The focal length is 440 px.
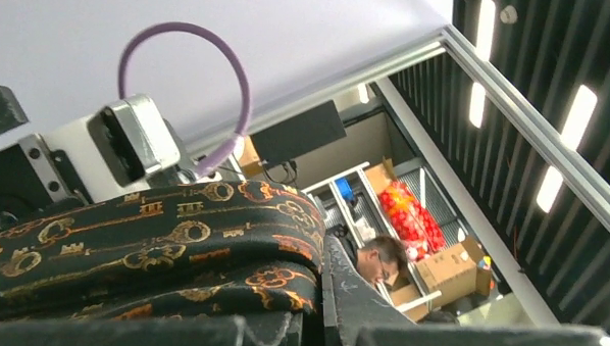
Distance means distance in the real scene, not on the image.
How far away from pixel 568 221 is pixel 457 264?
1.059 meters

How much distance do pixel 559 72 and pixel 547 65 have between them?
187 mm

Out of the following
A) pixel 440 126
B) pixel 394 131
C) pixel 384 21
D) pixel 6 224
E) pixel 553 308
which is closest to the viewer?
pixel 6 224

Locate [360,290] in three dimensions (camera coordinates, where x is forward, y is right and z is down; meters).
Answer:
(0.092, 0.012, 0.025)

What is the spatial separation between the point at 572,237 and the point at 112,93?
342.9cm

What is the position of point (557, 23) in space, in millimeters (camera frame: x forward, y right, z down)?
(2482, 1455, -858)

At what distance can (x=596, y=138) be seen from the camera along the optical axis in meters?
2.474

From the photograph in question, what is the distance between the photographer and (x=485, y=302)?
4.018 meters

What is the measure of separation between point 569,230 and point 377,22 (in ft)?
9.965

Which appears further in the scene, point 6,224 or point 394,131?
point 394,131

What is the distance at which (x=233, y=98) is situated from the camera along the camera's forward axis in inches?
33.03

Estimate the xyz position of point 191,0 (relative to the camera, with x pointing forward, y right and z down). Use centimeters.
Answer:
(66.7, -16.9, -25.7)

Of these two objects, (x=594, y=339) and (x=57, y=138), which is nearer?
(x=594, y=339)

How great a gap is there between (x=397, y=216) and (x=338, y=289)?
4202 mm

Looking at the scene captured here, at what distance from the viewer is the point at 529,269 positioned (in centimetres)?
384.5

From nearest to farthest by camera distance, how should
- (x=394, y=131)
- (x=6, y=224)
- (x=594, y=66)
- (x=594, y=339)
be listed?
(x=594, y=339)
(x=6, y=224)
(x=594, y=66)
(x=394, y=131)

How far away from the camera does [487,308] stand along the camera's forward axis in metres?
3.933

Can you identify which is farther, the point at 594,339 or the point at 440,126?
the point at 440,126

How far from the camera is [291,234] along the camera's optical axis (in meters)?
0.110

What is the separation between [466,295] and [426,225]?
2.491ft

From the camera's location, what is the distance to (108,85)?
721mm

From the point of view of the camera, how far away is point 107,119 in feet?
0.792

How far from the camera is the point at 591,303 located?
320.5cm
